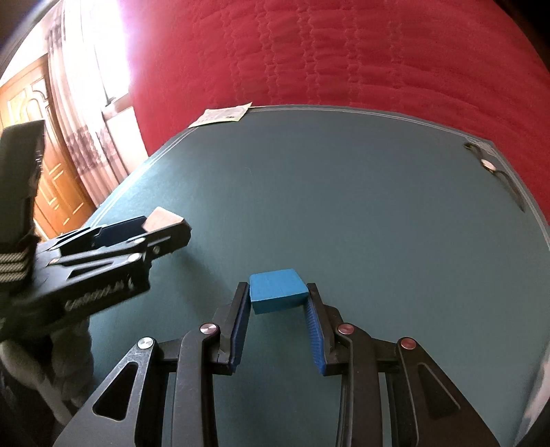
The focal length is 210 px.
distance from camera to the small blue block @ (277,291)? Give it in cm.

approximately 10.6 cm

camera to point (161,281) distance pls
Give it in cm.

approximately 16.5 cm

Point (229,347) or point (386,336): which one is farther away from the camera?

point (386,336)

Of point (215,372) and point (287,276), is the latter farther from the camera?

yes

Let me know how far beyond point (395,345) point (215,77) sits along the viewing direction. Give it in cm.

approximately 38.7 cm

